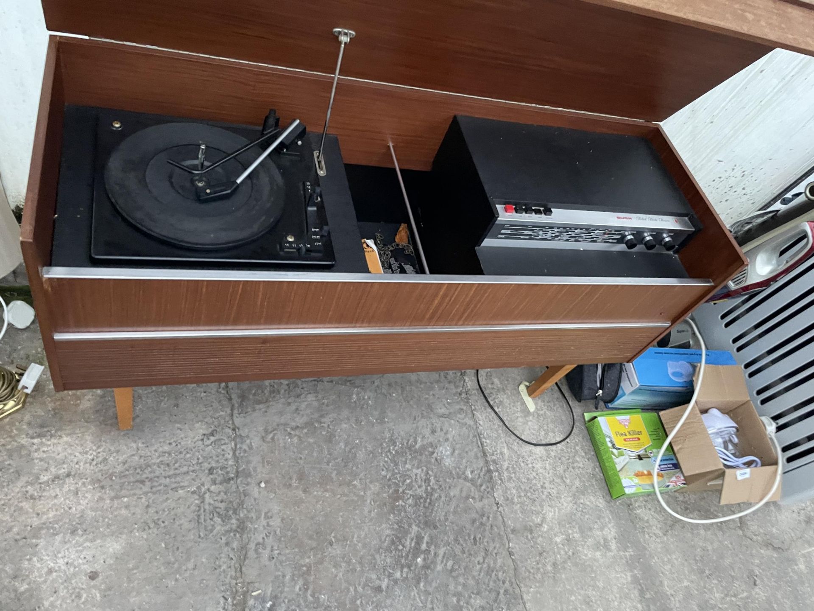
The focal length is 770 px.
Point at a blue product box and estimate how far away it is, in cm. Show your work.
Position in the image: (662, 377)
Endpoints: (608, 403), (728, 353)
Span in the image = √((728 − 608)² + (403 − 353)²) = 130 px
True span ≈ 28.2 cm
Depth = focal length × true span / span in the image = 770 × 28.2 / 130 = 167.0 cm
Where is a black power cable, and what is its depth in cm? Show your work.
Position in the image: (513, 432)
Endpoints: (478, 387), (570, 434)
Span in the image = √((570 − 478)² + (434 − 387)²) = 103 px
True span ≈ 21.8 cm
Depth = focal length × true span / span in the image = 770 × 21.8 / 103 = 163.0 cm
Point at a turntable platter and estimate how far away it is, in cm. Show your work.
Position in the image: (176, 186)
Endpoints: (106, 165), (282, 208)
Span in the image = √((282 − 106)² + (208 − 165)²) = 181 px
True span ≈ 24.8 cm
Depth = focal length × true span / span in the image = 770 × 24.8 / 181 = 105.5 cm
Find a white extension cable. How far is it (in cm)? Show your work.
Position in the image: (681, 424)
Endpoints: (687, 318), (726, 520)
Span in the image = √((726 − 687)² + (520 − 318)²) = 206 px
True span ≈ 44.7 cm
Depth = focal length × true span / span in the image = 770 × 44.7 / 206 = 167.1 cm
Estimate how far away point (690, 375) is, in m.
1.673
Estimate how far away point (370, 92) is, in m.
1.237
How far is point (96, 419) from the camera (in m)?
1.336
